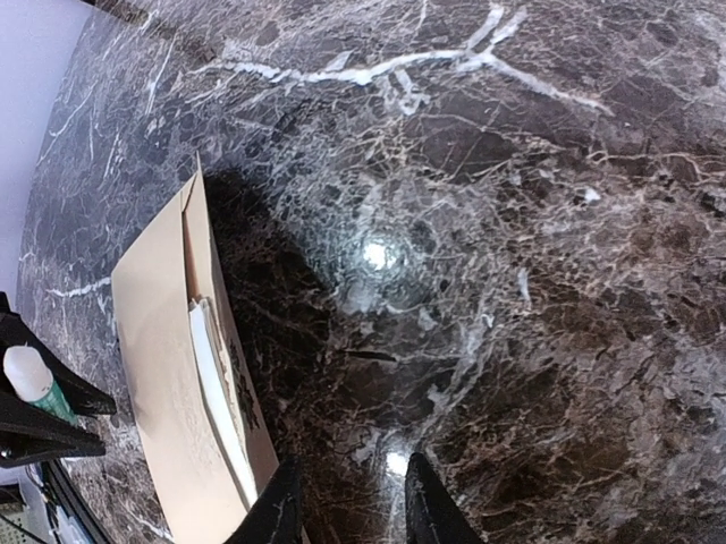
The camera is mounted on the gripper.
**The spot at (32, 445) — depth?**
Approximately 0.149 m.

**How far does the camera sit from the spot at (170, 210)?**
Approximately 0.191 m.

**Say the depth of the spot at (346, 278).**
Approximately 0.130 m.

**How far apart, point to point, are the spot at (51, 51) and the spot at (633, 49)?**
Approximately 0.843 m.

**Which is farther away in this picture, the spot at (51, 51) or the spot at (413, 323)?**
The spot at (51, 51).

